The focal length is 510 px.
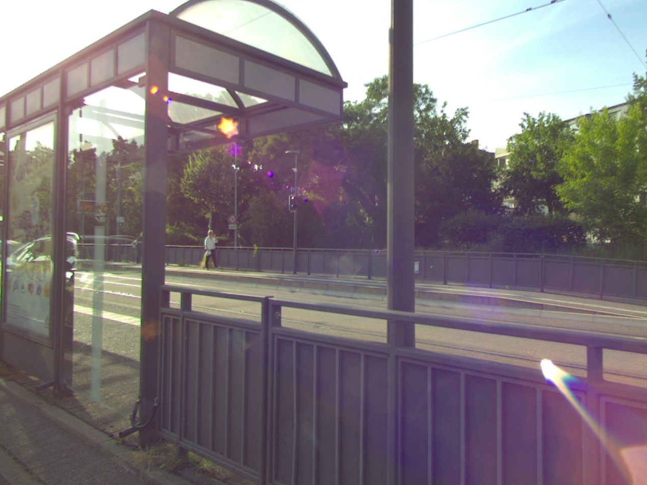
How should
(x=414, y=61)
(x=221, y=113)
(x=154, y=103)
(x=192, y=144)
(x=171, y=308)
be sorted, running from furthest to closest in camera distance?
(x=171, y=308)
(x=192, y=144)
(x=221, y=113)
(x=154, y=103)
(x=414, y=61)

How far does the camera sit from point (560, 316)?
9.93m

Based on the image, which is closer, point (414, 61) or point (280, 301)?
point (414, 61)

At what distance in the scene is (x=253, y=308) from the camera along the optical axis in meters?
11.7

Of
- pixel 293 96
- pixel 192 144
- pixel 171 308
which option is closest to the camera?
pixel 293 96

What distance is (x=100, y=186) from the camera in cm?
352

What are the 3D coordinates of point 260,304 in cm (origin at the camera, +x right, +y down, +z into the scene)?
(-154, 148, 1256)

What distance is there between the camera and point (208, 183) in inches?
866

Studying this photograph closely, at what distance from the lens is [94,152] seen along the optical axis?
3583 mm

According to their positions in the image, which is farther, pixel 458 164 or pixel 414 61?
pixel 458 164

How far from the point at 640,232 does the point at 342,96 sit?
23.4 metres

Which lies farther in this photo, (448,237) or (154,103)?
(448,237)

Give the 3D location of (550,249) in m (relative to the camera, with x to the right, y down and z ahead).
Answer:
(10.62, 0.31, 23.37)

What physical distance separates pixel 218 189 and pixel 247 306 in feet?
34.4

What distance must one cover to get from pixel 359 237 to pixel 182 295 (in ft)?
62.2

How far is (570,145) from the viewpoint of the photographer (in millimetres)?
25105

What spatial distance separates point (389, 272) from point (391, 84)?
14.6 m

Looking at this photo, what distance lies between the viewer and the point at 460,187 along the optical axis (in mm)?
32151

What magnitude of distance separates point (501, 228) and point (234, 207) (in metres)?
22.8

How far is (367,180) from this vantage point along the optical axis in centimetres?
2938

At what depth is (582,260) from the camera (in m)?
21.8

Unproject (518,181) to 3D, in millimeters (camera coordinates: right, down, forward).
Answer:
(12273, -3737, 31335)

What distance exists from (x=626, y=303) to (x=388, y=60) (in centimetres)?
1163
